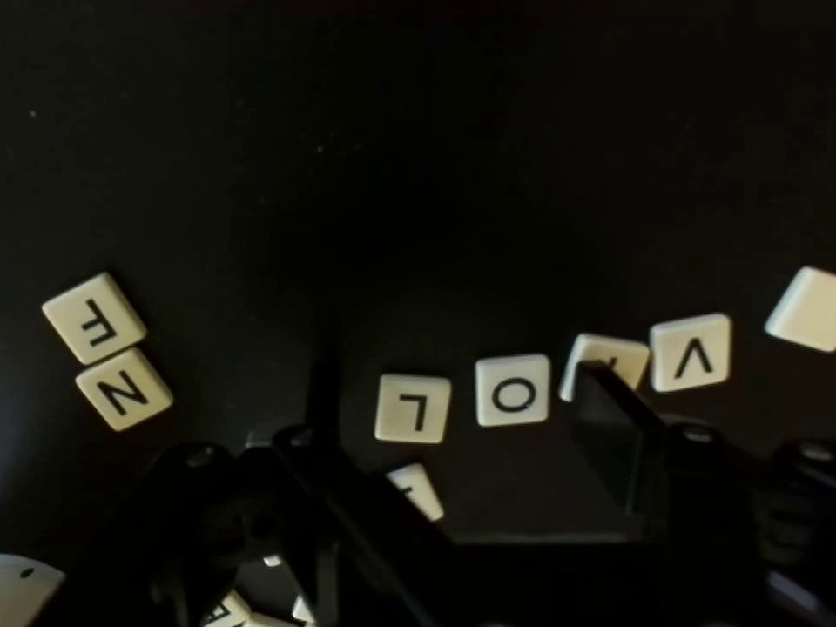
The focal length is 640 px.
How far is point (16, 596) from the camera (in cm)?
18.4
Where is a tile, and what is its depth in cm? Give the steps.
Pixel: (814, 316)
Edges: (807, 346), (831, 273)
Apparent size = sqrt((831 - 807)^2 + (346 - 273)^2) = 77 px
Actual size ≈ 2.0 cm
Depth = focal length * actual size / apparent size = 640 * 2.0 / 77 = 16.6 cm
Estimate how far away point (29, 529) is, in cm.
19.3
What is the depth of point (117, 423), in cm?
17.5
